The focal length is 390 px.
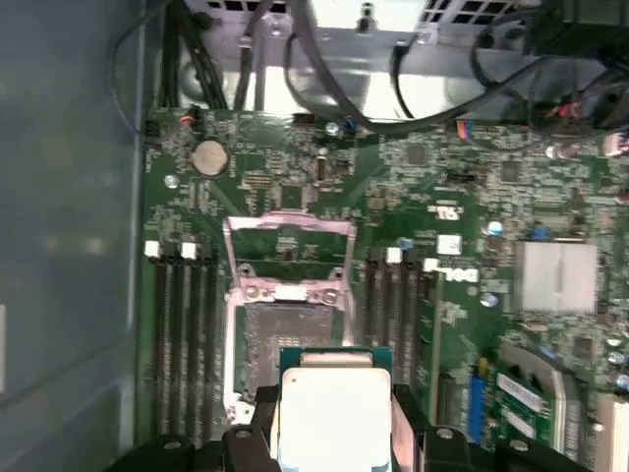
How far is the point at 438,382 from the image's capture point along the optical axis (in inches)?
9.18

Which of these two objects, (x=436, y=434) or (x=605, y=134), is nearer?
(x=436, y=434)

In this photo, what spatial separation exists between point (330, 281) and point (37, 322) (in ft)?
0.47

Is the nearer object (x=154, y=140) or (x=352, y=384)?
(x=352, y=384)

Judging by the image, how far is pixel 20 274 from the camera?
5.39 inches

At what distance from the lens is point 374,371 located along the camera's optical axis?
148mm

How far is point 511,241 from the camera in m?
0.24

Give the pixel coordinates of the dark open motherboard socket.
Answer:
[286,339]

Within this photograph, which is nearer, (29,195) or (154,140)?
(29,195)

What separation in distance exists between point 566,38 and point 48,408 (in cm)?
27.2

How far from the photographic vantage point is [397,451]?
0.13m

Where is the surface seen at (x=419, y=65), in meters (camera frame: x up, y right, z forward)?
(0.111, 0.068, 0.247)

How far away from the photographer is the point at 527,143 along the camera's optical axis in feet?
0.78

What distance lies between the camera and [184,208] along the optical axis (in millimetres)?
233

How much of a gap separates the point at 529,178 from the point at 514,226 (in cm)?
3.1

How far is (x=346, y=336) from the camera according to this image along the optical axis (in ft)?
0.76

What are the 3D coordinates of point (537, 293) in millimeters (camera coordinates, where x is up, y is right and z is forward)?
(-31, 131, 226)
